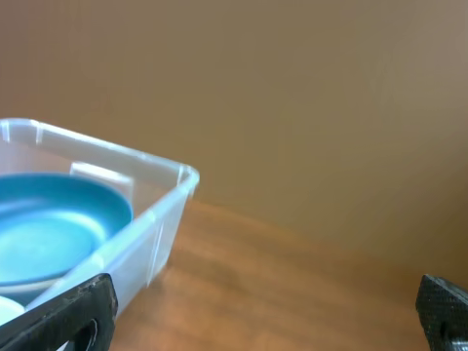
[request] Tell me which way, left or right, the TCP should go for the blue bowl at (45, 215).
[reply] Left.
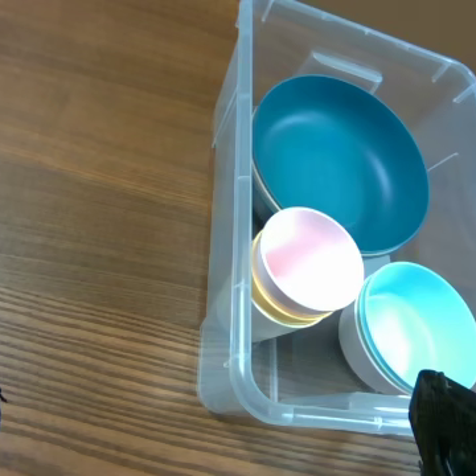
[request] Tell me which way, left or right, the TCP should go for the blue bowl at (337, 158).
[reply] Right.
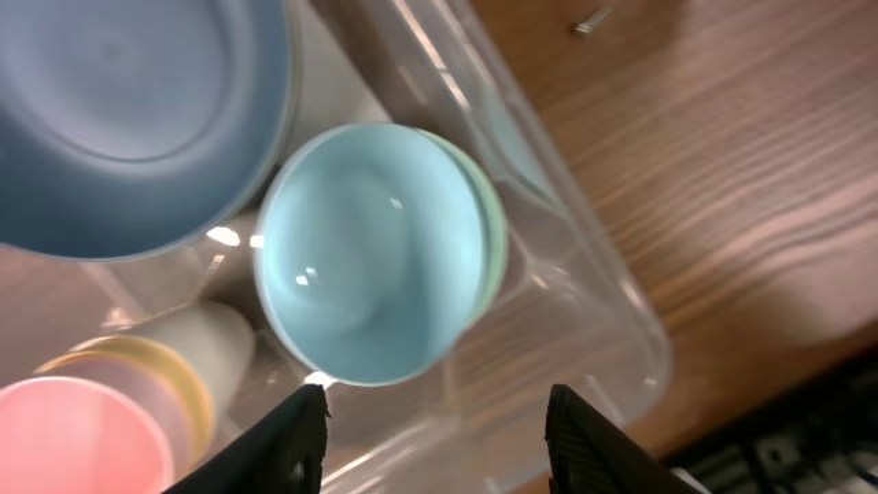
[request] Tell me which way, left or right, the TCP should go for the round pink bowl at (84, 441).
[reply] Left.
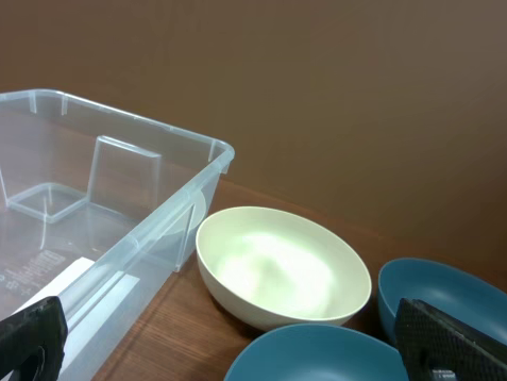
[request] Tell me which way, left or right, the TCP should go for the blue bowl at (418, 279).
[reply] Right.
